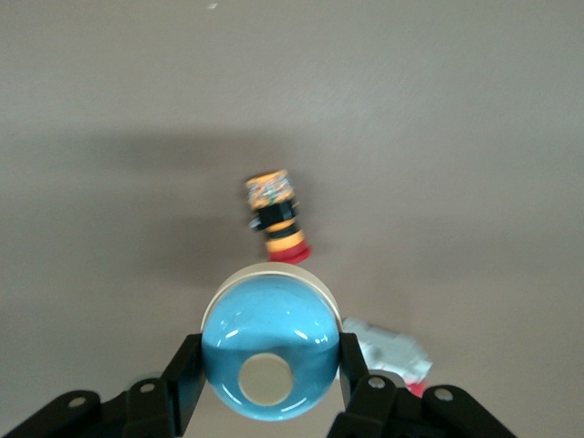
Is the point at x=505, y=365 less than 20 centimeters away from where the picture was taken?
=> No
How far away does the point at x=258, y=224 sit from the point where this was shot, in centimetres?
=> 29
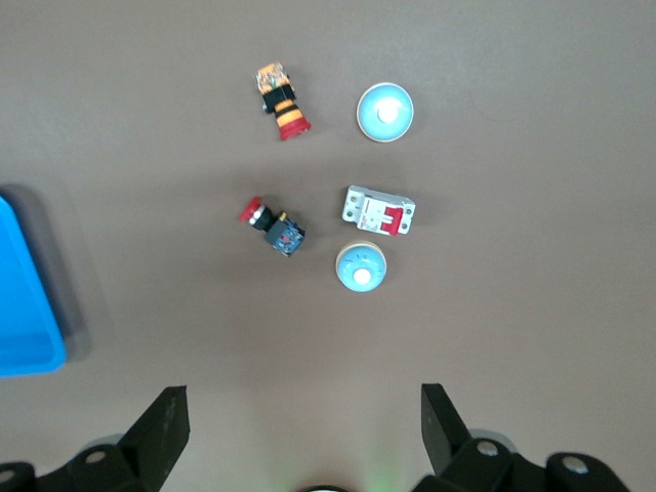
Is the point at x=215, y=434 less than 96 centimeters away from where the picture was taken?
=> Yes
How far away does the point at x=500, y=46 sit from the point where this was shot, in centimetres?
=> 43
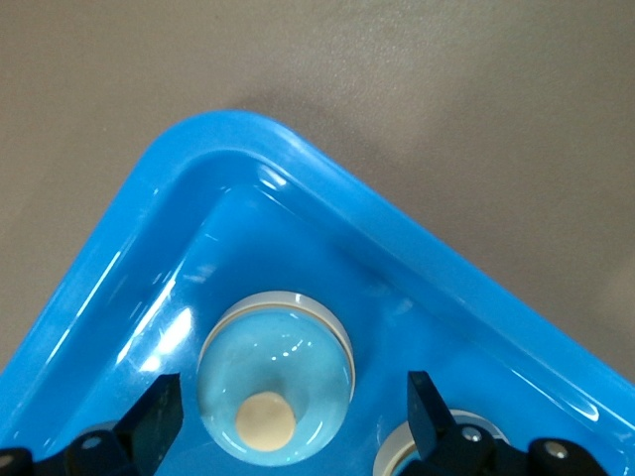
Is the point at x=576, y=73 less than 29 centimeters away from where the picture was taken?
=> Yes
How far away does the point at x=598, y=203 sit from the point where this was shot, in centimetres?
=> 16
